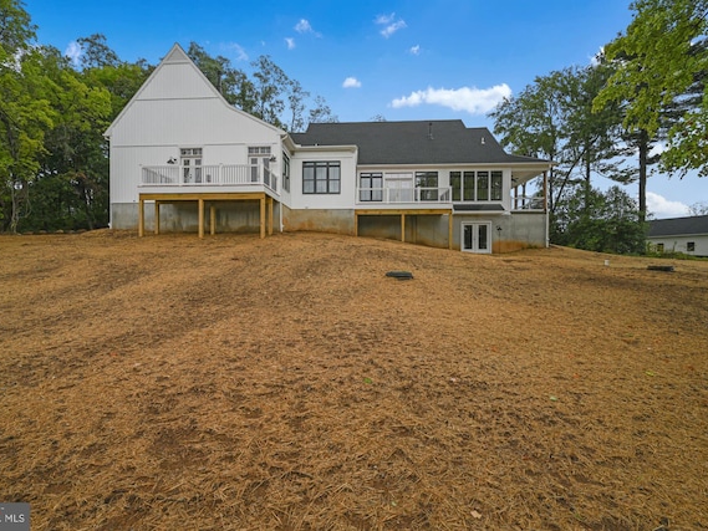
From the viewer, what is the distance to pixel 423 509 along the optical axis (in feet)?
7.30

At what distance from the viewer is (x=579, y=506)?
231 centimetres

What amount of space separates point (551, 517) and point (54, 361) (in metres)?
5.39

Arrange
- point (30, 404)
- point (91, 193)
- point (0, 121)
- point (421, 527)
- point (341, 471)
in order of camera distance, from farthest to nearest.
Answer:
point (91, 193) > point (0, 121) > point (30, 404) > point (341, 471) > point (421, 527)

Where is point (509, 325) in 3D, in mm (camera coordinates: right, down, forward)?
(2495, 960, 5689)

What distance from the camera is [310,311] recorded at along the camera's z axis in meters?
6.05

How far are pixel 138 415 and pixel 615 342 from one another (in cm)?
604

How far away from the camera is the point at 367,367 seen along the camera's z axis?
4055mm

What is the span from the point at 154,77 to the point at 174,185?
20.9 feet

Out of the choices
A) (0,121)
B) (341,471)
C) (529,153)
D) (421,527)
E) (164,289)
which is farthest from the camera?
(529,153)

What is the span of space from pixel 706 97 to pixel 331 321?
295 inches

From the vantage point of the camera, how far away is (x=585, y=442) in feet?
9.61

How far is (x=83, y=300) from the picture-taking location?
6.82m

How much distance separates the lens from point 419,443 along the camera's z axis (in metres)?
2.82

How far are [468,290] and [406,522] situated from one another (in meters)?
6.21

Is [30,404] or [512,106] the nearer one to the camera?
[30,404]

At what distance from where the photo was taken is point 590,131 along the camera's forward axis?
27.8m

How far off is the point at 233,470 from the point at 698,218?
179 feet

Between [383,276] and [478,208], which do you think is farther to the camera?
[478,208]

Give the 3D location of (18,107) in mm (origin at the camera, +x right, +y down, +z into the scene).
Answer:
(-16415, -7720, 16415)

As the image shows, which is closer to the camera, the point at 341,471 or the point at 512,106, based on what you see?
the point at 341,471

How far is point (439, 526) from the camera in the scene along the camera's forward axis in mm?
2104

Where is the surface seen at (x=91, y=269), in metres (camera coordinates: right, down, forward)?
(-7.14, 0.10, 9.20)
